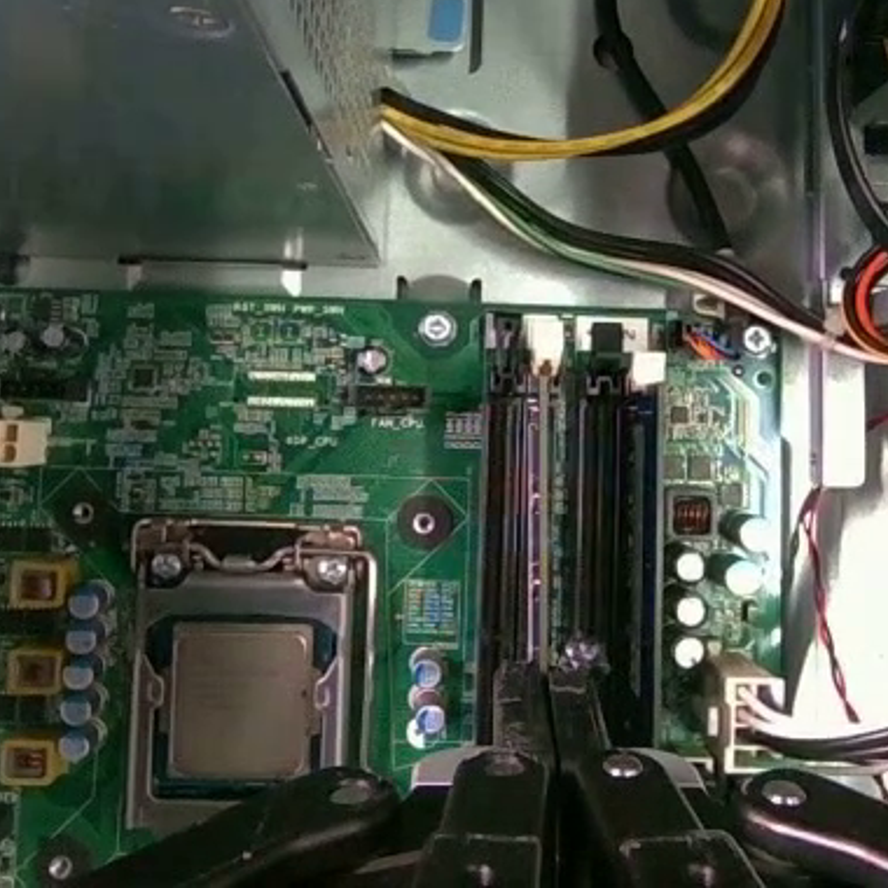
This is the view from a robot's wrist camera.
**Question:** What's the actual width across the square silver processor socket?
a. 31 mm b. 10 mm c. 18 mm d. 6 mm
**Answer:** a. 31 mm

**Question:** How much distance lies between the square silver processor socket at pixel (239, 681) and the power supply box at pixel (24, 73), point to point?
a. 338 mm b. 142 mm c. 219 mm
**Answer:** b. 142 mm

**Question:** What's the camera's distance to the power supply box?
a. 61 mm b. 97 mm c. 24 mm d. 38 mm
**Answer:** b. 97 mm

